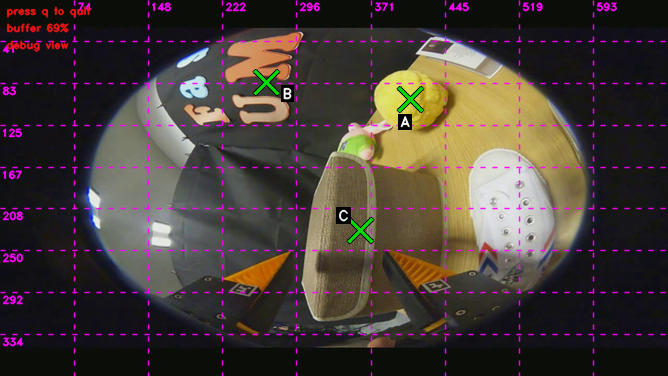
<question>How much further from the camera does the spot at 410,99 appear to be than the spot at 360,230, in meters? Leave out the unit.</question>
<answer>0.054</answer>
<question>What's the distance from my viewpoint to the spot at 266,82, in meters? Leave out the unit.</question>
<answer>0.534</answer>
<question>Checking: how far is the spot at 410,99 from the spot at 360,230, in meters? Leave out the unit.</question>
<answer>0.226</answer>
